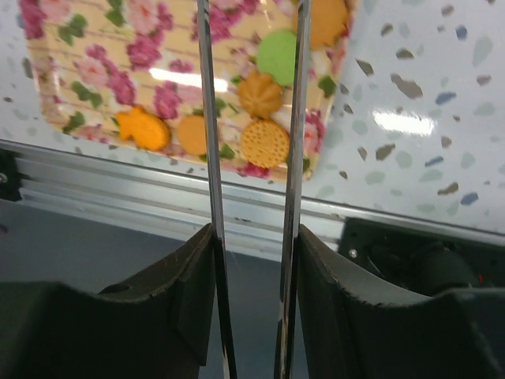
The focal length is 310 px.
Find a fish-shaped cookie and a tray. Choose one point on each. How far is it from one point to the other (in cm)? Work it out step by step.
Fish-shaped cookie: at (139, 125), depth ≈ 31.0 cm
Tray: at (107, 57), depth ≈ 30.0 cm
Offset across the image ≈ 7.1 cm
Depth offset = 31.0 − 30.0 = 1.0 cm
Distance = √(offset across the image² + depth offset²) = √(7.1² + 1.0²) = 7.2 cm
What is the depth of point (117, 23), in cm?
28.3
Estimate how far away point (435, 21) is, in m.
0.24
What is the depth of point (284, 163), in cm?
31.5
